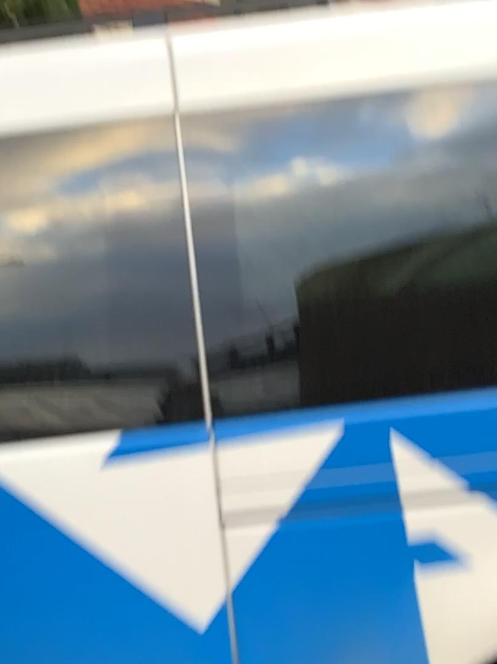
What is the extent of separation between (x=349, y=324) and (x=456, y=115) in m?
0.43

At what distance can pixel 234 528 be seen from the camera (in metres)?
1.58

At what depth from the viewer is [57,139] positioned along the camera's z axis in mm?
1693

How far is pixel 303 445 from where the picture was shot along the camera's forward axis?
5.22 ft

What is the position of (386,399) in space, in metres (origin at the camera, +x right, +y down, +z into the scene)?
(0.22, 0.11, 1.61)

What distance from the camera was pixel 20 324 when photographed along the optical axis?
63.0 inches

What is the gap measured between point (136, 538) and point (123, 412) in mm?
200

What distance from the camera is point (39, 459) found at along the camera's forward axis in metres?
1.58

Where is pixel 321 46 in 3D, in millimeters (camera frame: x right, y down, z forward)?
(135, -522, 1770)

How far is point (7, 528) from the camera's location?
157 centimetres

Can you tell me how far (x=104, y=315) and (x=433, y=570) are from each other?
67 cm

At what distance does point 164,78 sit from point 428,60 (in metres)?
0.48

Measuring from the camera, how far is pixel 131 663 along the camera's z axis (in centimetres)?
158

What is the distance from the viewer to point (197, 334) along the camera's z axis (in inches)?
63.5

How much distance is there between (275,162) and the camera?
168cm

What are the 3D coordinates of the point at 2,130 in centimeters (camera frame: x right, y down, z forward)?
(-43, -35, 168)
